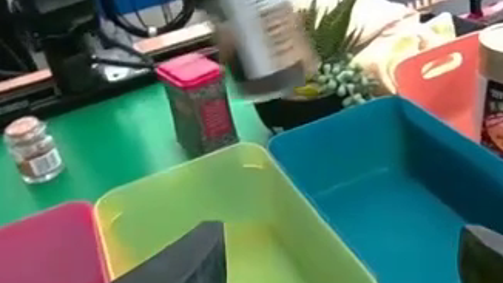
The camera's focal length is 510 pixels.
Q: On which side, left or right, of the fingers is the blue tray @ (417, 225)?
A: Right.
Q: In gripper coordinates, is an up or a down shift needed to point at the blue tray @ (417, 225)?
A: Down.
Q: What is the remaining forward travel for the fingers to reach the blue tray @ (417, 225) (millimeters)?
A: 249 mm.
